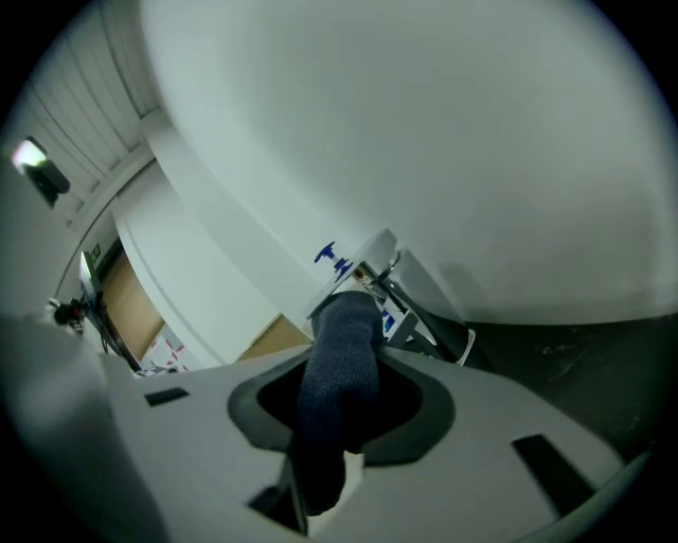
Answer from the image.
* **depth of the spot at 281,298:** 24.6 in
* **sensor-to-spot at 357,215 distance:** 8.6 in
* **measured depth of the spot at 277,203:** 14.6 in
